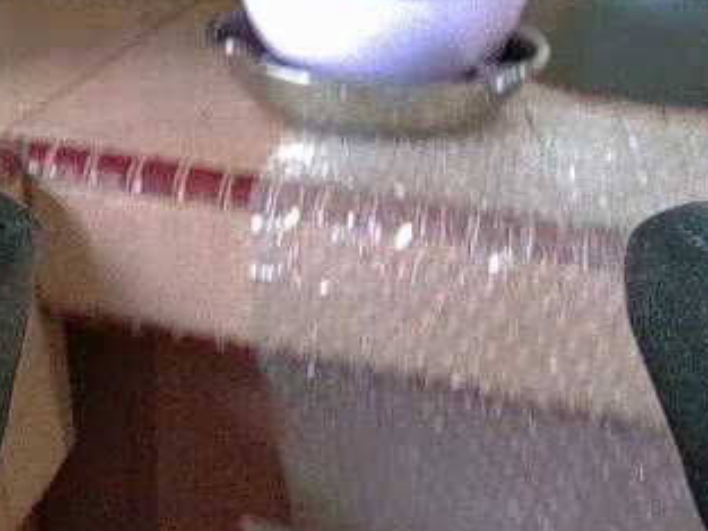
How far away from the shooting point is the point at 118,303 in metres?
0.40

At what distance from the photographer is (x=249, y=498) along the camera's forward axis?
50.7cm

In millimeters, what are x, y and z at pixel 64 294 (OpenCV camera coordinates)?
(-131, 13, 403)

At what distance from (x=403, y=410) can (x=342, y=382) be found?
0.096 feet

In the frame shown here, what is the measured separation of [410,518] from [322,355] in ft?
0.44

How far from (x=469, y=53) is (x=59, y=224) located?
0.644 ft

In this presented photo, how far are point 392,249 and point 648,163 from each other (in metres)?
0.13

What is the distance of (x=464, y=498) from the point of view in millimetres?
451

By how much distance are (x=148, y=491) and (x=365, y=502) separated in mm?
136

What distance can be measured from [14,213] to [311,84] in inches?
11.68

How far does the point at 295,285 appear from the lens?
371 millimetres

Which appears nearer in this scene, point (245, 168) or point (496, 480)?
point (245, 168)

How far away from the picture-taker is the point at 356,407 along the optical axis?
416 millimetres

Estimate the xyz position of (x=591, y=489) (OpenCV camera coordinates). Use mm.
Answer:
(103, 97, 420)

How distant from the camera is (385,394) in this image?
40.3cm

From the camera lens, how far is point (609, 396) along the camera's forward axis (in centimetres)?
36.4

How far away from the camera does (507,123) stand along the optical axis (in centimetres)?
43.4

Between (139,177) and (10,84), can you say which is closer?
(139,177)

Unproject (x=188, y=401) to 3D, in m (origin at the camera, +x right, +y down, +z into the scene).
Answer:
(-0.086, 0.069, 0.471)

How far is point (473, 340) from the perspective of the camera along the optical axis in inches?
14.46
